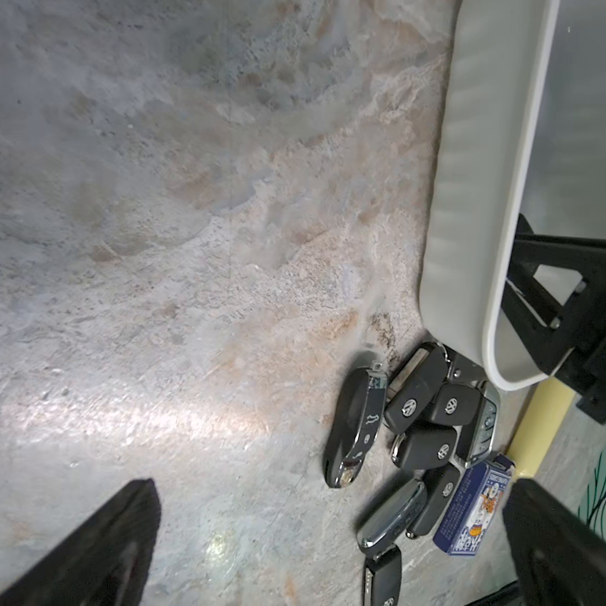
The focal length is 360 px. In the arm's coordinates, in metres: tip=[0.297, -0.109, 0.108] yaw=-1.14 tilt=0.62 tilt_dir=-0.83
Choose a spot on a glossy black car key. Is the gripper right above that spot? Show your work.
Glossy black car key: at (422, 449)
Where the gripper would land: (213, 351)
Offset right in the image ≈ 0.144 m
Offset up in the image ≈ -0.112 m
Image right, in the arm's axes = (cos(yaw), sin(yaw)) = (cos(-1.14), sin(-1.14)) = (0.418, -0.909)
Image up, in the arm's axes = (-sin(yaw), cos(yaw)) = (0.909, 0.418)
Move = offset right × image right + offset up × image up = 0.144 × (0.418, -0.909) + (-0.112) × (0.909, 0.418) = (-0.042, -0.178) m
New position = tip + move = (0.297, -0.109) + (-0.042, -0.178) = (0.255, -0.287) m
Distance to move = √((-0.042)² + (-0.178)²) = 0.183 m
Lined up (within 0.02 m)? 0.183 ≥ 0.02, so no
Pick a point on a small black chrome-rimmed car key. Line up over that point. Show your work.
Small black chrome-rimmed car key: at (365, 387)
Where the gripper would land: (213, 351)
Offset right in the image ≈ 0.085 m
Offset up in the image ≈ -0.041 m
Image right, in the arm's axes = (cos(yaw), sin(yaw)) = (cos(-1.14), sin(-1.14)) = (0.418, -0.909)
Image up, in the arm's axes = (-sin(yaw), cos(yaw)) = (0.909, 0.418)
Move = offset right × image right + offset up × image up = 0.085 × (0.418, -0.909) + (-0.041) × (0.909, 0.418) = (-0.002, -0.094) m
New position = tip + move = (0.297, -0.109) + (-0.002, -0.094) = (0.295, -0.203) m
Distance to move = √((-0.002)² + (-0.094)²) = 0.094 m
Lined up before the move (within 0.02 m)? 0.094 ≥ 0.02, so no
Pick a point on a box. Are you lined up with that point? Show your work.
Box: at (468, 518)
Where the gripper would land: (213, 351)
Offset right in the image ≈ 0.219 m
Offset up in the image ≈ -0.220 m
Image right, in the arm's axes = (cos(yaw), sin(yaw)) = (cos(-1.14), sin(-1.14)) = (0.418, -0.909)
Image up, in the arm's axes = (-sin(yaw), cos(yaw)) = (0.909, 0.418)
Move = offset right × image right + offset up × image up = 0.219 × (0.418, -0.909) + (-0.220) × (0.909, 0.418) = (-0.108, -0.291) m
New position = tip + move = (0.297, -0.109) + (-0.108, -0.291) = (0.189, -0.400) m
Distance to move = √((-0.108)² + (-0.291)²) = 0.310 m
Lined up (within 0.02 m)? 0.310 ≥ 0.02, so no
